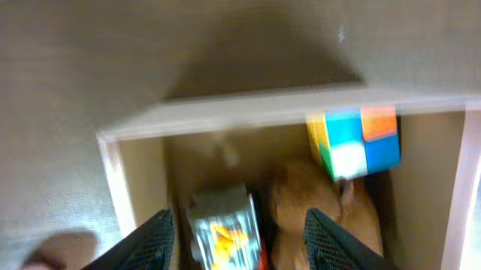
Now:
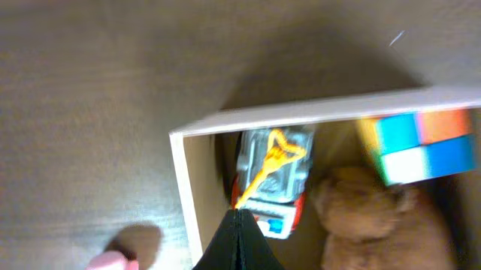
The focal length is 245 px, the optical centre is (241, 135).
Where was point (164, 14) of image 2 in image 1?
out of view
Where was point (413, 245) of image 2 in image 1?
[353, 235]
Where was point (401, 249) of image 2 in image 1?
hidden
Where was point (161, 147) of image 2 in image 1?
[94, 143]
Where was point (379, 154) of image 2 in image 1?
[326, 151]
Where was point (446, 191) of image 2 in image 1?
[379, 181]
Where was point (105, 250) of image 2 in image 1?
[25, 266]
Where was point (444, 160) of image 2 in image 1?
[380, 156]
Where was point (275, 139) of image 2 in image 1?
moved
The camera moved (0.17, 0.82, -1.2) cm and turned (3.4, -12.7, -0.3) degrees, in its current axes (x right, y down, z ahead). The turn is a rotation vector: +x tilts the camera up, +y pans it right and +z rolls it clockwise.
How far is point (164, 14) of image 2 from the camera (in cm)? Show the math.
Match in image 1: out of view, so can't triangulate
Estimated depth ≈ 23.1 cm
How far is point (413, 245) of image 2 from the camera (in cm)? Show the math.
Match in image 1: (353, 235)
Lens distortion: small
With the camera's turn undone = (353, 235) rotated by (-3.4, 12.7, 0.3) degrees = (432, 269)
Parallax in y = 269 − 245 = 24 px
Pixels from centre = 269 − 135 = 134 px
Depth = (focal length × move down − pixels from centre × move ahead) / parallax = (245 × 0.82 − 134 × (-1.2)) / 24 = (200.9 − (-160.8)) / 24 = 361.7 / 24 = 15.1 cm
